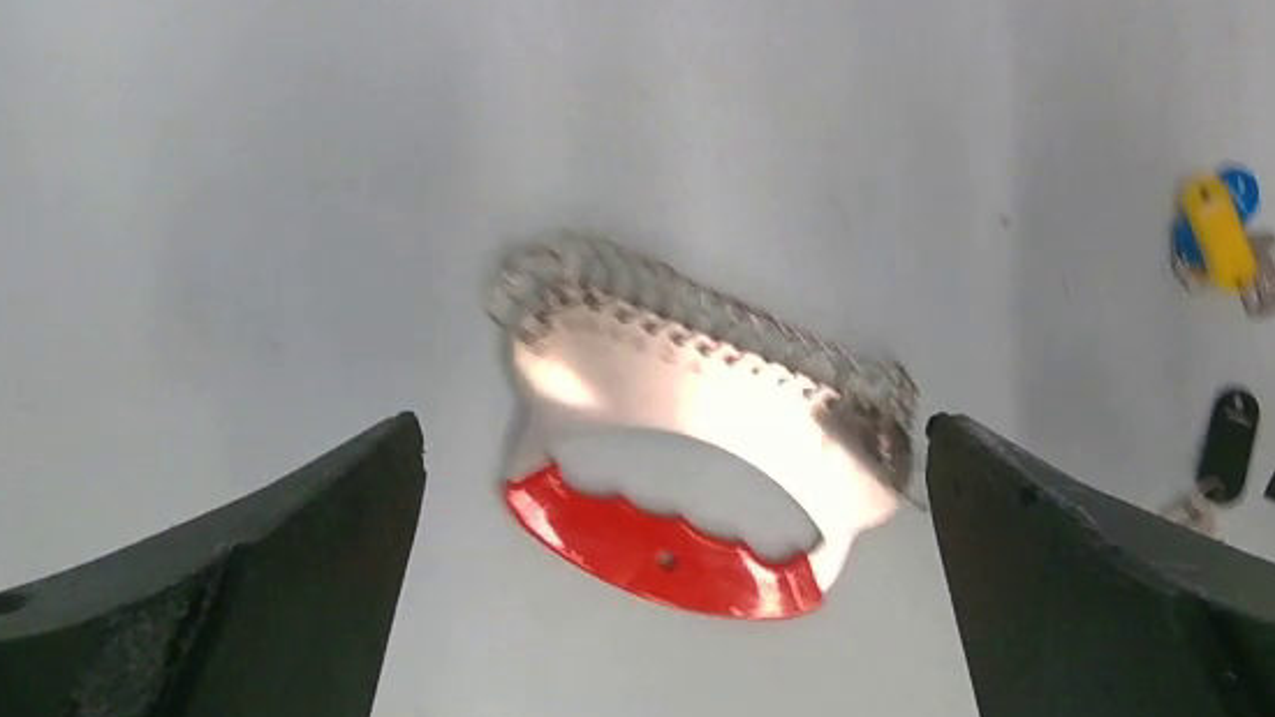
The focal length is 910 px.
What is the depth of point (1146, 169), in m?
0.353
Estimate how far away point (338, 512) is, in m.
0.113
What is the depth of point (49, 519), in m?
0.252
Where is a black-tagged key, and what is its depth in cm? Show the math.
Location: (1232, 433)
Edge pixels: (1216, 503), (1239, 387)
Apparent size = sqrt((1239 - 1216)^2 + (503 - 387)^2) = 118 px
True size: about 4.8 cm
Depth = focal length * true size / apparent size = 910 * 4.8 / 118 = 37.0 cm
